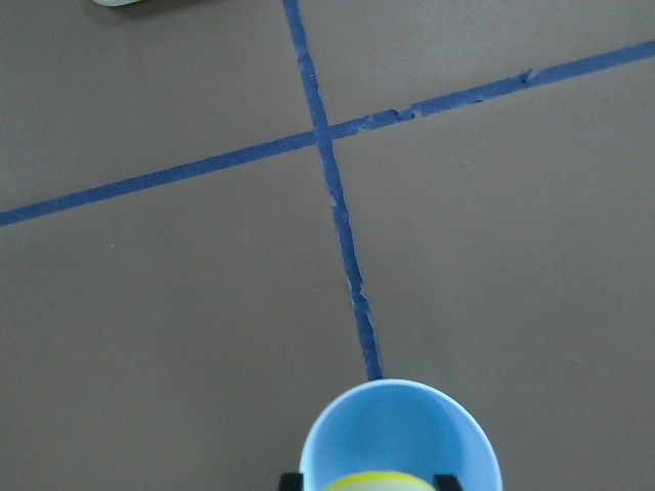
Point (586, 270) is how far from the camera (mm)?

I'd say 266 millimetres.

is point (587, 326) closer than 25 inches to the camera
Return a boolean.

true

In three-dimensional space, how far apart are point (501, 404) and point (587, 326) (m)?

Around 0.064 metres.

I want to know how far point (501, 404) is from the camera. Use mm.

I'd estimate 261 millimetres.

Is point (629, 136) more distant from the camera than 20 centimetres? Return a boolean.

true

